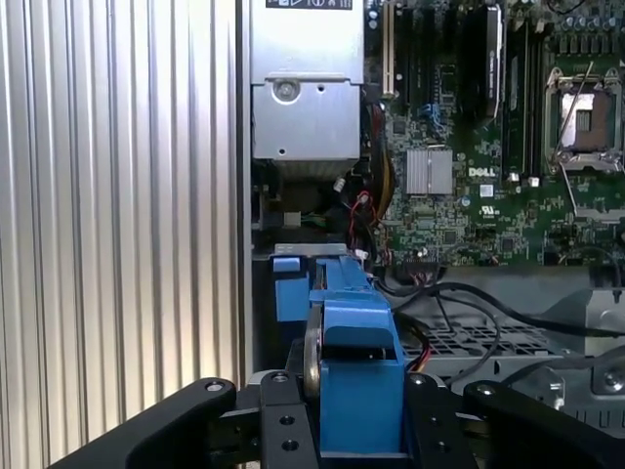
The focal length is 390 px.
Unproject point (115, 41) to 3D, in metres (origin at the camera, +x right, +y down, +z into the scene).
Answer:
(-0.194, -0.194, 0.375)

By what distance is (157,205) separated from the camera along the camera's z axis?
1.279 ft

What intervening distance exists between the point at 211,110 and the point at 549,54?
332 millimetres

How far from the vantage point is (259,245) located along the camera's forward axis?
25.3 centimetres

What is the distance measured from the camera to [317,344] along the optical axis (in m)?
0.12

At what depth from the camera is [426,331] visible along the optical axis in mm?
371

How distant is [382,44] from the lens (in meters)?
0.35

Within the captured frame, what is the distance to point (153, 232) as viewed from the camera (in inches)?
15.41

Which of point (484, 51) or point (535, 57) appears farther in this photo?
point (535, 57)

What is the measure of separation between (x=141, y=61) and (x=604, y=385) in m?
0.50

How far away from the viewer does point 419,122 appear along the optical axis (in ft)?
1.21

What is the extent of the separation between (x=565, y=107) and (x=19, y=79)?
53.2 cm

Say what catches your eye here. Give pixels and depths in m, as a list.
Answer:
- disk (356,366): 0.112 m

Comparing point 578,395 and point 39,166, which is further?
point 39,166

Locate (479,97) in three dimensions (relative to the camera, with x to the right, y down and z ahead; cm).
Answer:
(13.5, -11.6, 31.4)

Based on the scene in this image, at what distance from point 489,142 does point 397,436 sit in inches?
13.25

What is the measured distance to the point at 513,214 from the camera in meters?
0.38
